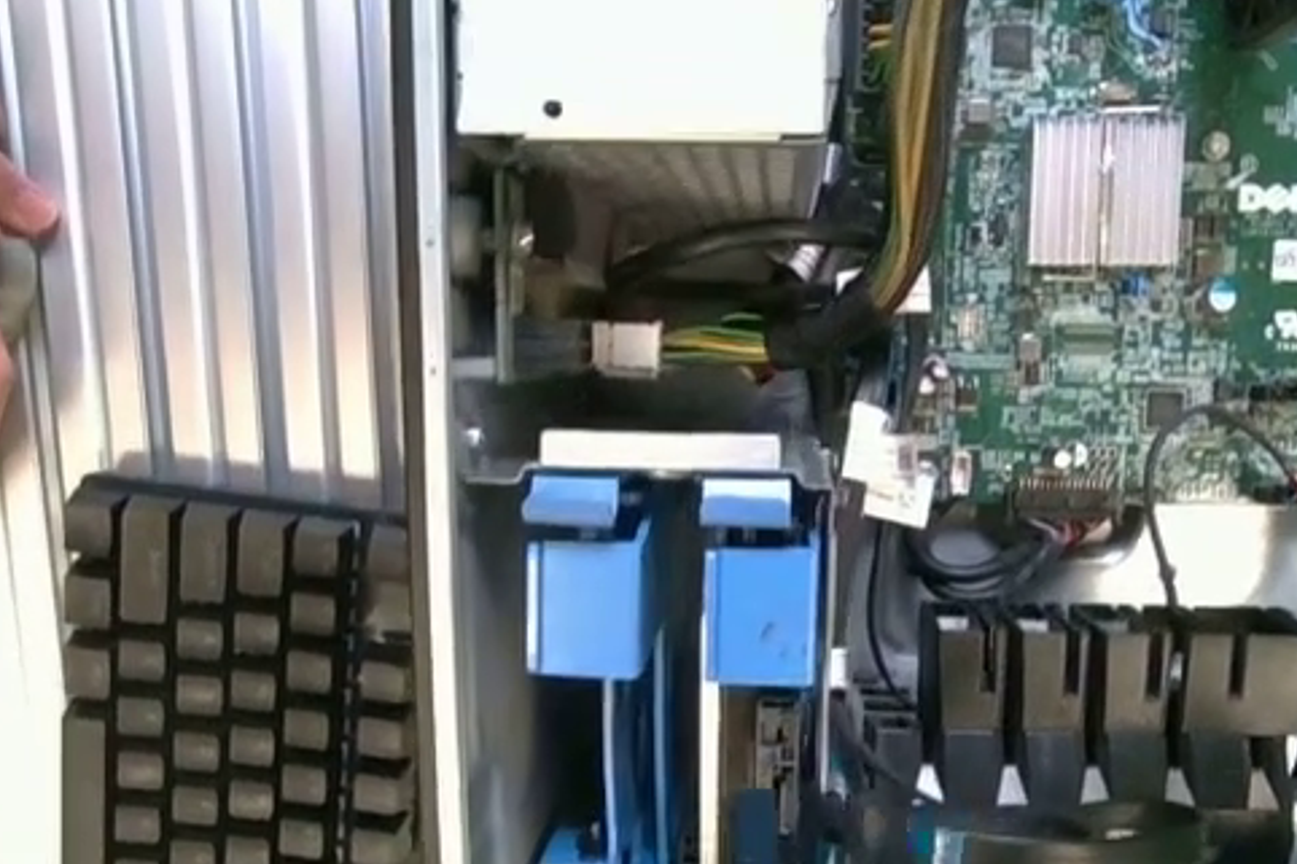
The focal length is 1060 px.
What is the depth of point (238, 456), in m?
0.36
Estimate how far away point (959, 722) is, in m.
0.27
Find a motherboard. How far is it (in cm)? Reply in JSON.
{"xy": [1185, 219], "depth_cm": 31.6}
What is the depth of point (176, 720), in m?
0.35
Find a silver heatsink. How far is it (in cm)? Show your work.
Pixel: (1107, 170)
Endpoints: (1107, 114), (1107, 267)
Apparent span = 267 - 114 = 153 px
True span ~ 4.5 cm
Distance = focal length * true span / apparent span = 1060 * 4.5 / 153 = 31.2 cm
